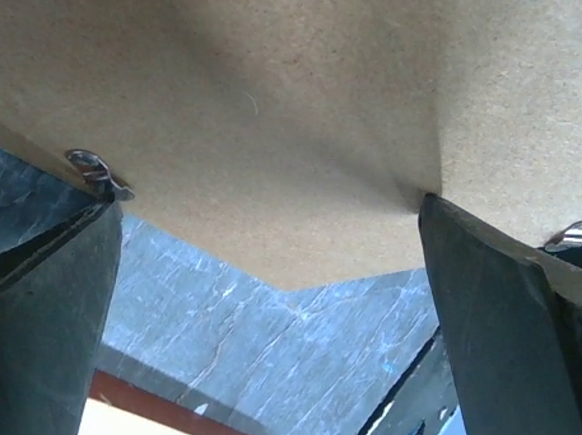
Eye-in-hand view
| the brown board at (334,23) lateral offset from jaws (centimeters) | 1.2 right |
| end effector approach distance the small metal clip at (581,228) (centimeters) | 1.0 |
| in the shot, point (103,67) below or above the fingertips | above |
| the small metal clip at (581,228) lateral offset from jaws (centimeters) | 10.0 right |
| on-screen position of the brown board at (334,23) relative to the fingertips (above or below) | above |
